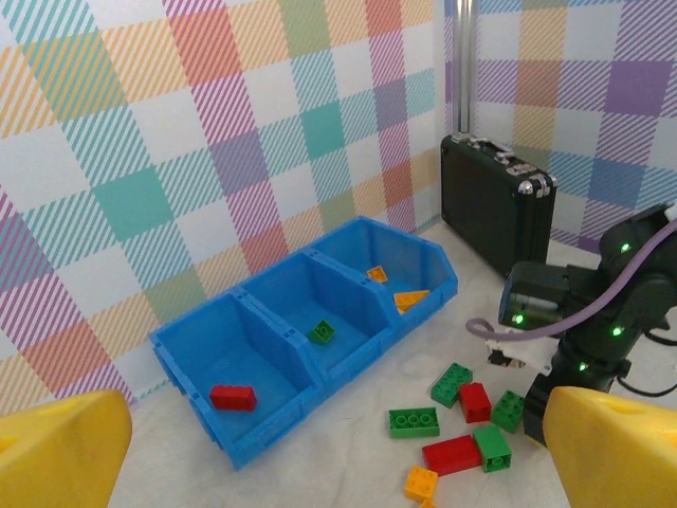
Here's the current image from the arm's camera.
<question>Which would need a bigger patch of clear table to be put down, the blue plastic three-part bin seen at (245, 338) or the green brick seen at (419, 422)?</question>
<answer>the blue plastic three-part bin</answer>
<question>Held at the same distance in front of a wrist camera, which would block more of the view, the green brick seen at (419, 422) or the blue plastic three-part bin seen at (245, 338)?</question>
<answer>the blue plastic three-part bin</answer>
